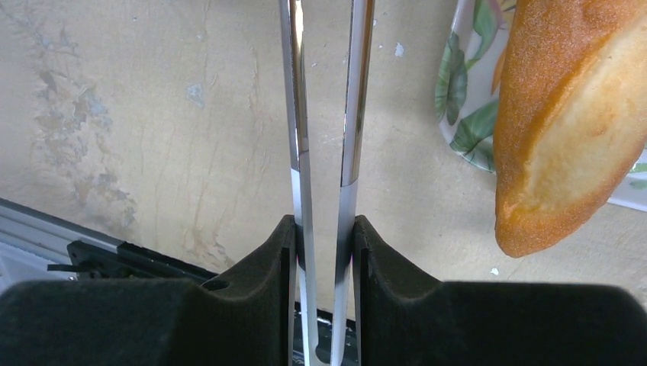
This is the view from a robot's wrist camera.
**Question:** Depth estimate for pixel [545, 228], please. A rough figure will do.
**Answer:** 15 centimetres.

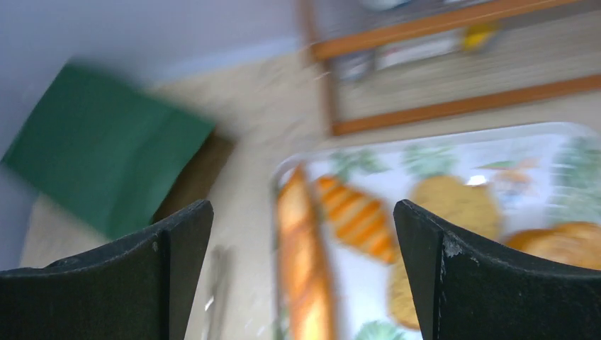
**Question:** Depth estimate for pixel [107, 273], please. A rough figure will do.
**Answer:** 7 centimetres.

